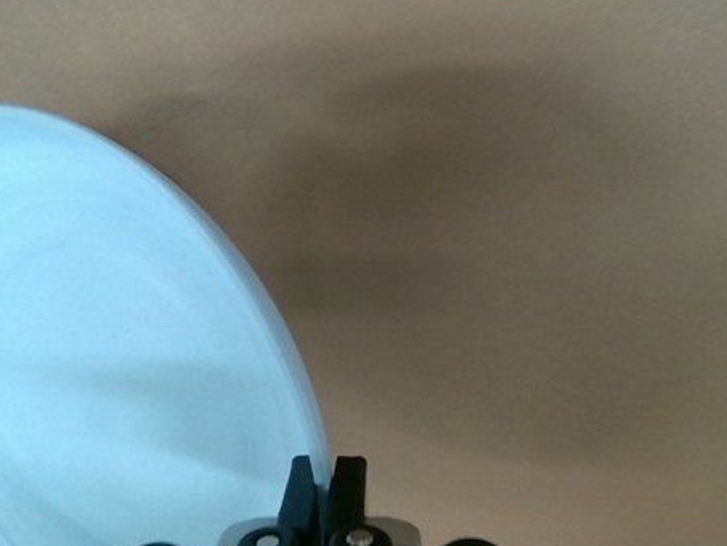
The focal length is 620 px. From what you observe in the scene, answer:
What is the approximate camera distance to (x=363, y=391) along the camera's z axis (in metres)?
0.324

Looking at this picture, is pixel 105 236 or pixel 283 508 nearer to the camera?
pixel 283 508

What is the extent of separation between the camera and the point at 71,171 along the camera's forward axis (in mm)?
183

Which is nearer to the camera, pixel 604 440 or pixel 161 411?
pixel 161 411

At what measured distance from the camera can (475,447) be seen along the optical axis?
0.320 metres

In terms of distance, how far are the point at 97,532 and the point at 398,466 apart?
0.159 m

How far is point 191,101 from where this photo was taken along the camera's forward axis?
0.936 ft

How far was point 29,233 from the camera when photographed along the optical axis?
200mm

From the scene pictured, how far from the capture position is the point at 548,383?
0.295 meters

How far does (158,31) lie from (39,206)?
0.126m

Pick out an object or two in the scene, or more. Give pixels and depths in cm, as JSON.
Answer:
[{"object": "blue plate", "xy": [60, 360], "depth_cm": 21.5}]

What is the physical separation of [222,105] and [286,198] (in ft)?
0.167

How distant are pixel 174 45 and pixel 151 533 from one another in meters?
0.205

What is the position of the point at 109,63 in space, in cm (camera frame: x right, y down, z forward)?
(-11.9, -9.8, 28.9)

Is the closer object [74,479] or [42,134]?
[42,134]

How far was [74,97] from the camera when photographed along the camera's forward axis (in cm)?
29.9

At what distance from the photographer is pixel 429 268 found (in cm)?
29.0

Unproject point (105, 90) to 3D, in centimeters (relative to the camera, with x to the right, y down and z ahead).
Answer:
(-12.3, -8.7, 29.4)
